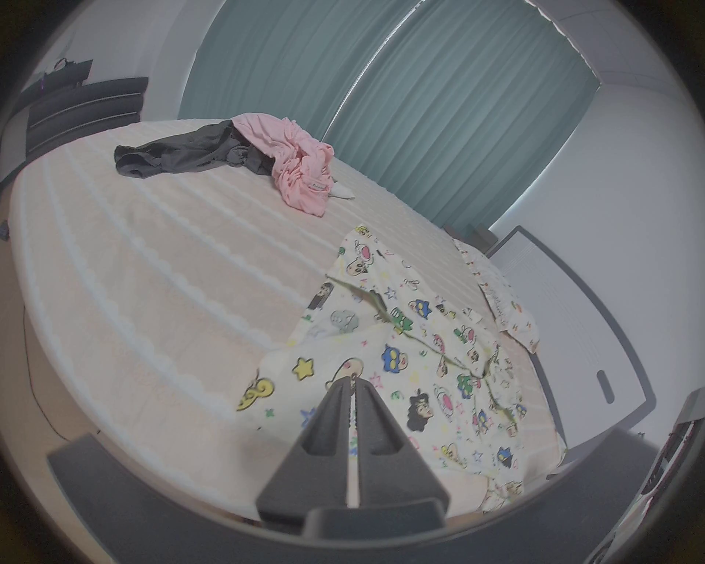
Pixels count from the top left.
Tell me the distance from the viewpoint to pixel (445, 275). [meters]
The camera is 0.642 meters from pixel (445, 275).
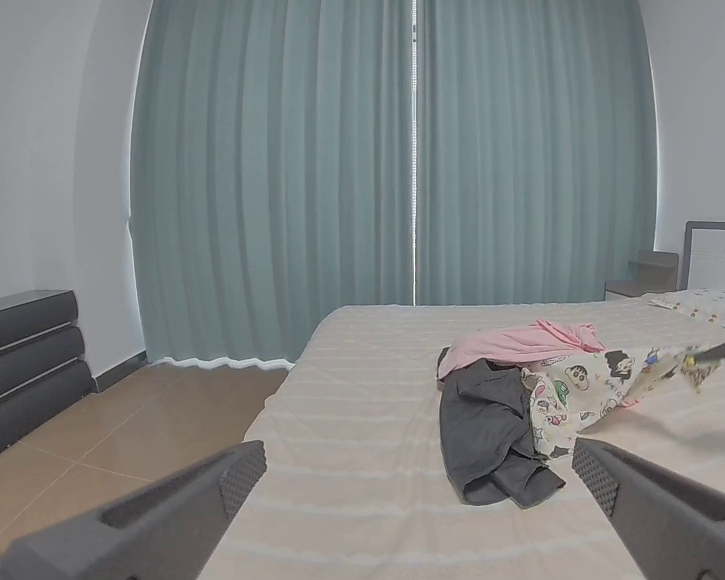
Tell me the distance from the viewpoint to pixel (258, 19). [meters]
The camera is 1.557 meters from pixel (258, 19).
